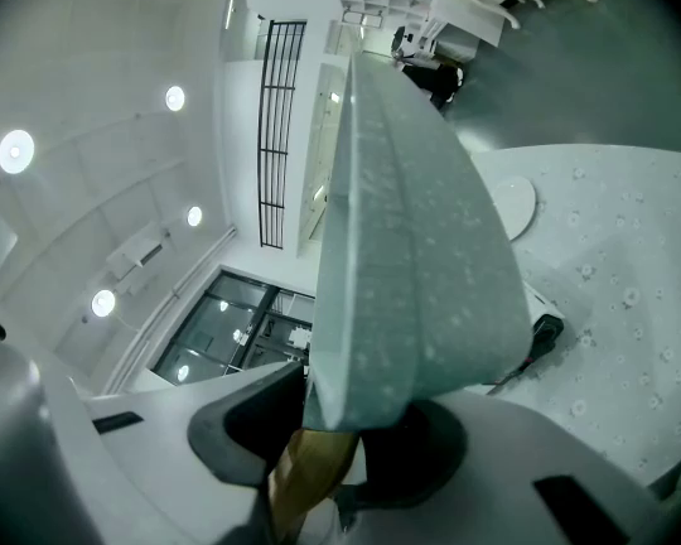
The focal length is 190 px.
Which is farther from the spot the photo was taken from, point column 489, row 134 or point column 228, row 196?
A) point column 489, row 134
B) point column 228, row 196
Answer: B)
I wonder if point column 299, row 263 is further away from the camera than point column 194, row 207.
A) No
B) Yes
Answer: B)
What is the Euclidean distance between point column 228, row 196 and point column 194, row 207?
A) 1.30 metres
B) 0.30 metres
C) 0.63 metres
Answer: A)
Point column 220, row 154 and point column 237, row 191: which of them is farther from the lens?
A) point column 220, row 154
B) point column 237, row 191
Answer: B)
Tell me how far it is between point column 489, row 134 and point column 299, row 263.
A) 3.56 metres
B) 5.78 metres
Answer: B)
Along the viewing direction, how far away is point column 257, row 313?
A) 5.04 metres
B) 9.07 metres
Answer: A)
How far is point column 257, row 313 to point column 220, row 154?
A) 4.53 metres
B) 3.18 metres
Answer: A)
